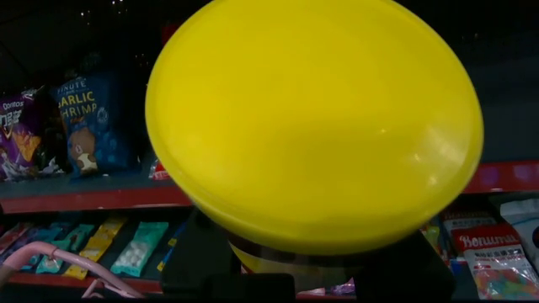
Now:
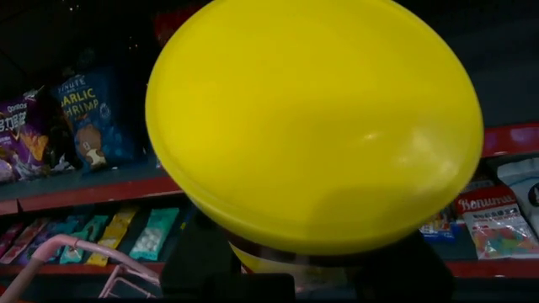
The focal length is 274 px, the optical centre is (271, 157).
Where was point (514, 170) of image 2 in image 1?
[517, 209]
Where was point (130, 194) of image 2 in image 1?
[118, 203]
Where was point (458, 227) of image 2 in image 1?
[459, 265]
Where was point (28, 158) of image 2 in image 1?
[16, 158]
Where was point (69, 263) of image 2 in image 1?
[46, 273]
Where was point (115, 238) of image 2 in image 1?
[98, 250]
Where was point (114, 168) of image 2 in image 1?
[105, 175]
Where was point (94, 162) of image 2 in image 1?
[85, 167]
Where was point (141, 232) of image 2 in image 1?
[126, 245]
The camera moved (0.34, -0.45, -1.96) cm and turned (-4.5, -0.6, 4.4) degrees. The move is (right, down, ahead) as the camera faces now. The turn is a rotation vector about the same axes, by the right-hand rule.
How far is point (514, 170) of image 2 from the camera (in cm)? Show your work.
Same point in image 1: (517, 209)
Lens distortion: small
Corrected for the turn = (517, 209) rotated by (4.5, 0.6, -4.4) degrees = (522, 168)
Parallax in x = 522 - 514 = 8 px, too small to triangulate
Depth by eye ≈ 66.7 cm
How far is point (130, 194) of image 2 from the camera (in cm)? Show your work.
Same point in image 1: (118, 203)
Lens distortion: small
Corrected for the turn = (118, 203) rotated by (4.5, 0.6, -4.4) degrees = (127, 192)
Parallax in x = 127 - 130 = -3 px, too small to triangulate
Depth by eye ≈ 58.7 cm
